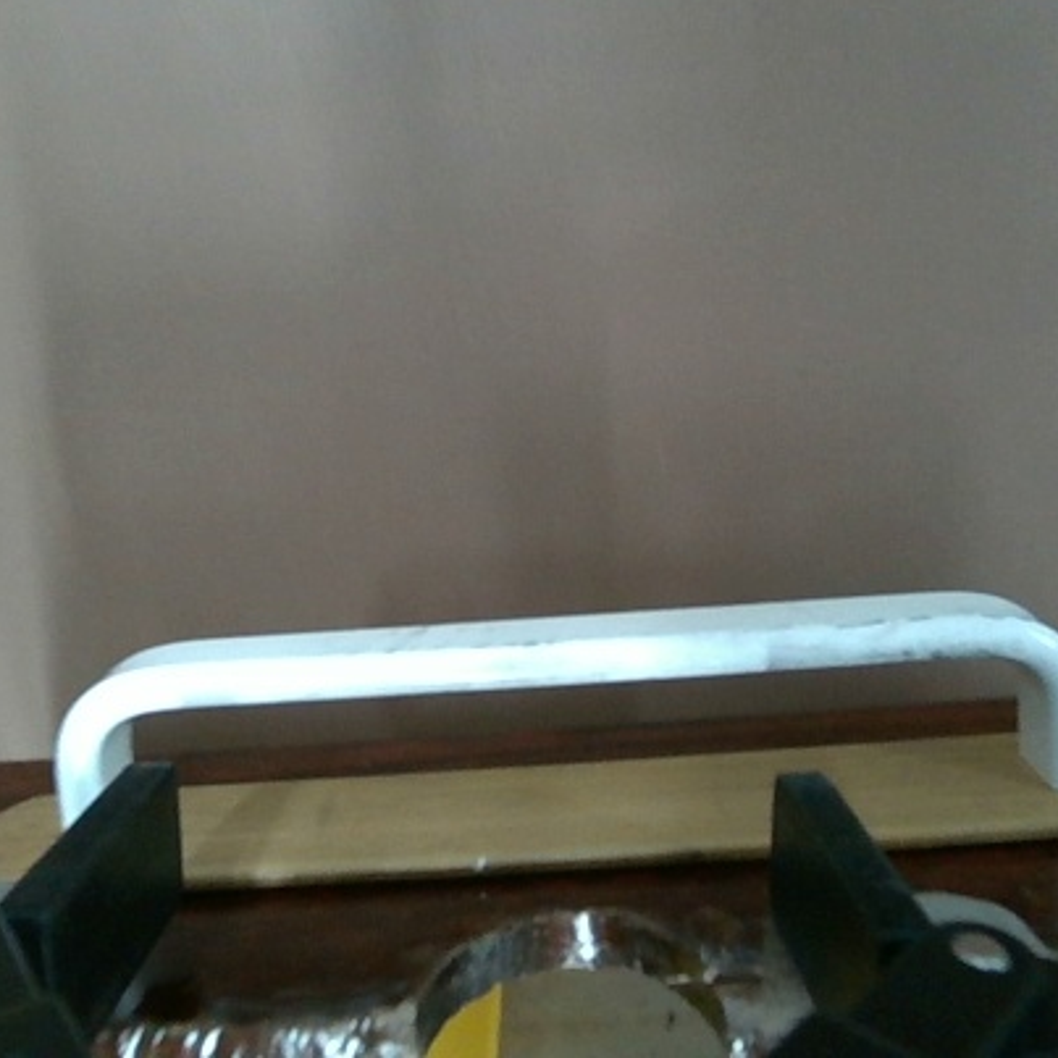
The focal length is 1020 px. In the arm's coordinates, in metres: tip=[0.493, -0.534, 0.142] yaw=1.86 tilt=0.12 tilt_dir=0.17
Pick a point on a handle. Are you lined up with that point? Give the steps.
Handle: at (560, 660)
Where the gripper would land: (513, 542)
Gap right in the image ≈ 0.014 m
Gap up in the image ≈ 0.021 m, after correcting for the viewing angle (in raw pixels, the point is below the landing spot)
Image right, in the arm's axes = (cos(yaw), sin(yaw)) = (cos(1.86), sin(1.86)) = (-0.285, 0.958)
Image up, in the arm's axes = (-sin(yaw), cos(yaw)) = (-0.958, -0.285)
Move = gap right · image right + gap up · image up = 0.014 · (-0.285, 0.958) + 0.021 · (-0.958, -0.285) = (-0.024, 0.007) m
Target = tip + move = (0.493, -0.534) + (-0.024, 0.007) = (0.469, -0.527) m
Distance to move = √((-0.024)² + 0.007²) = 0.025 m
Lined up (within 0.02 m)? 0.025 ≥ 0.02, so no
